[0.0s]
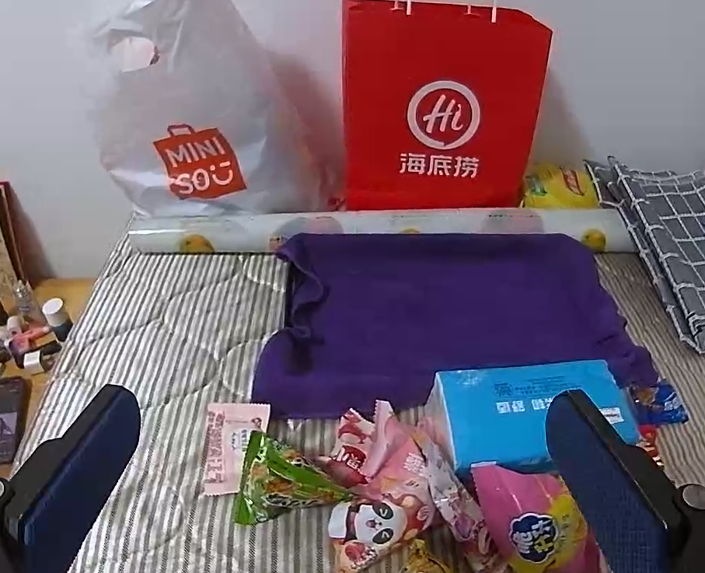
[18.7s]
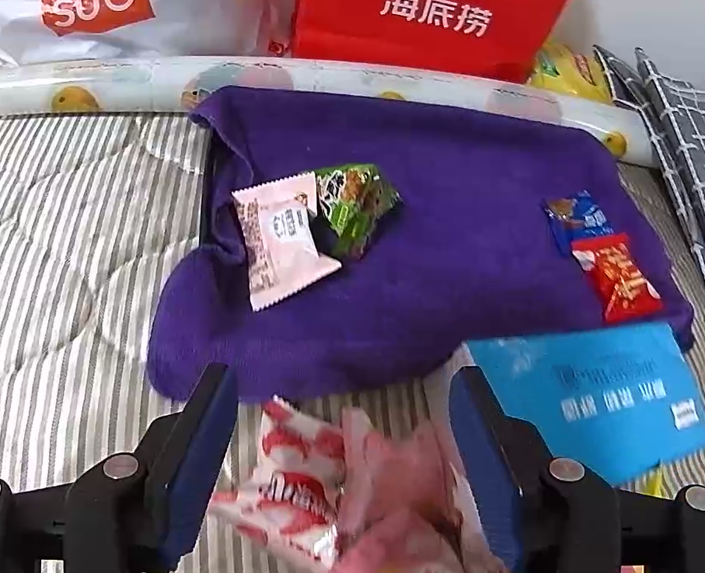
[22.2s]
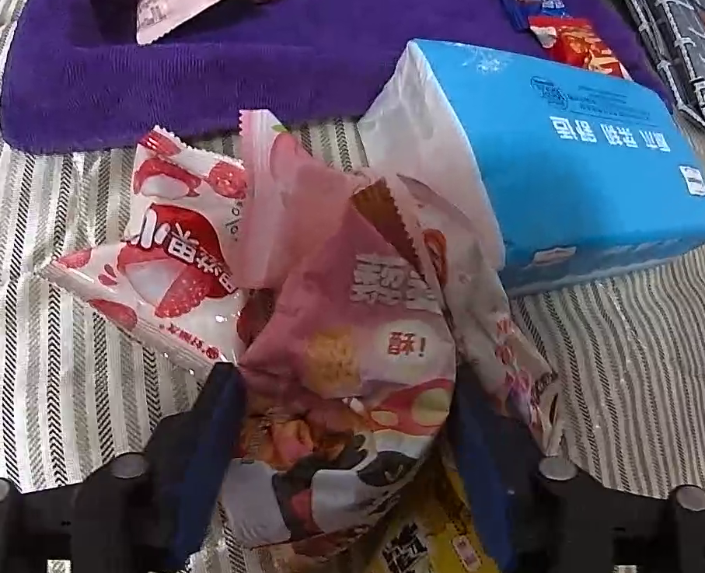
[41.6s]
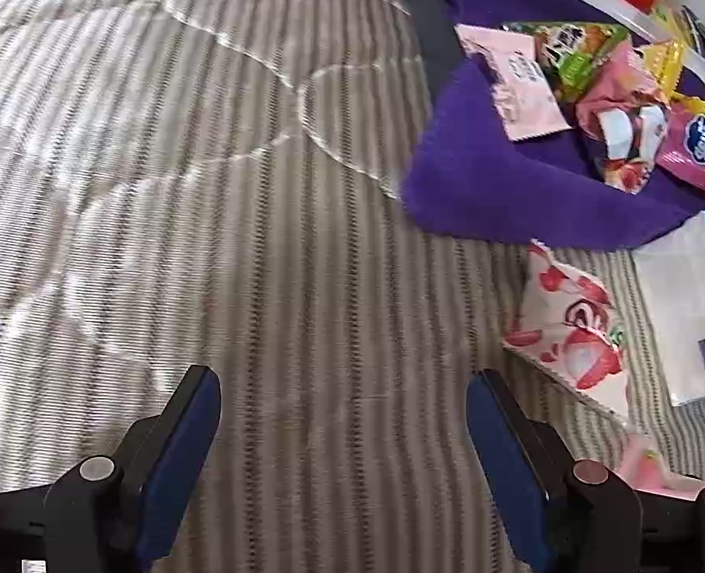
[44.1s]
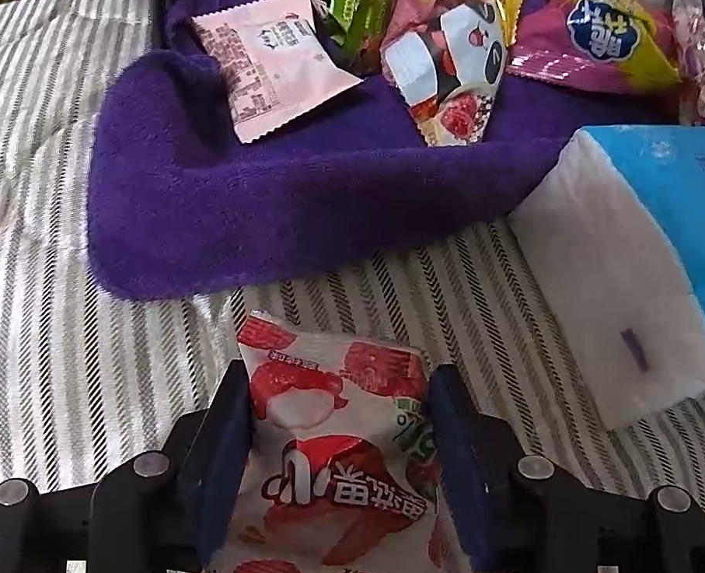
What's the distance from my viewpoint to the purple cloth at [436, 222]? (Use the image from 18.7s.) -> The camera is 33.2 cm from the purple cloth at [436, 222].
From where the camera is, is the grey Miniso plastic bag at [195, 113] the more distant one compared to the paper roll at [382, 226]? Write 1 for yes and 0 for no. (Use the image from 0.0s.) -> 0
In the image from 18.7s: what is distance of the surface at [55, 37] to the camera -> Roughly 28.1 cm from the viewpoint.
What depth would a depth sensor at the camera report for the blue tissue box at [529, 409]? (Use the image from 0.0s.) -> 33.4 cm, roughly.
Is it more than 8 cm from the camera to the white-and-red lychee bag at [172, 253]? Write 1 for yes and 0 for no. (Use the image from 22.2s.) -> 1
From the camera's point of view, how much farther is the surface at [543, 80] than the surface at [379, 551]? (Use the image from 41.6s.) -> 9.4 cm more distance.
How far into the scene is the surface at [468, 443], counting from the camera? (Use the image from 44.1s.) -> Somewhere near 8.5 cm.
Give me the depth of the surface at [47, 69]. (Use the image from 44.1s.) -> 18.2 cm or so.
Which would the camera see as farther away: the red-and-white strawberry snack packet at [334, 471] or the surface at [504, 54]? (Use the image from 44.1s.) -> The surface at [504, 54], I'd say.
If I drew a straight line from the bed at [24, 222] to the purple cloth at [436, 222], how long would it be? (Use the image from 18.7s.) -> It comes to 28.7 cm.
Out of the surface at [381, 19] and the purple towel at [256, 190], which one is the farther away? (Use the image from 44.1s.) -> The surface at [381, 19] is the farther one.
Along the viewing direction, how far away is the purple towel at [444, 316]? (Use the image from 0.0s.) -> That's 49.1 cm.
